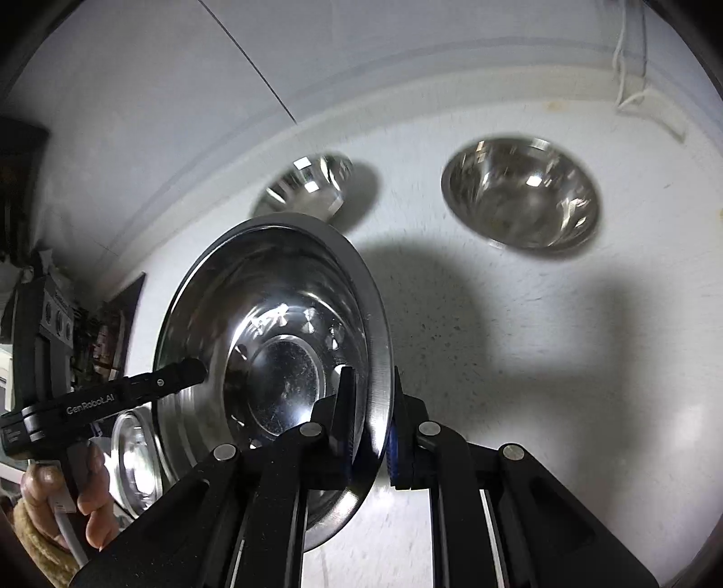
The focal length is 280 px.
At which pixel can you see a deeper small bowl, and how far away, in cm? Answer "can't see it" if you can't see it.
Answer: [522, 195], 18.1 cm
